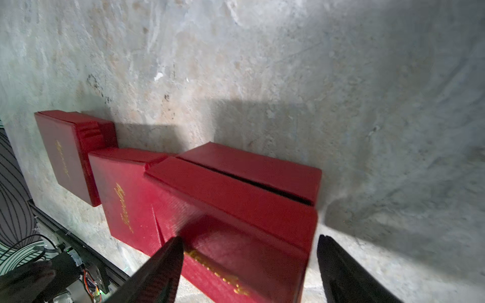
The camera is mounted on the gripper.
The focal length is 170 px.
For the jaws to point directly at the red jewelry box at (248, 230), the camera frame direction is up.
